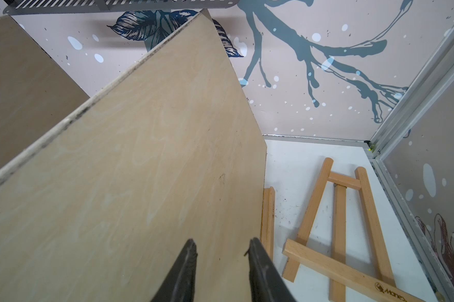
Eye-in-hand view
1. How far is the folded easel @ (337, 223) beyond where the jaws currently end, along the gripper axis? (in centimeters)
Something like 18.8 centimeters.
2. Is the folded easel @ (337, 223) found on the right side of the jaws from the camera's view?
yep
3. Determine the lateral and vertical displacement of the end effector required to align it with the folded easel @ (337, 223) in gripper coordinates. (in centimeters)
Go 22.9 centimeters right and 19.4 centimeters down.
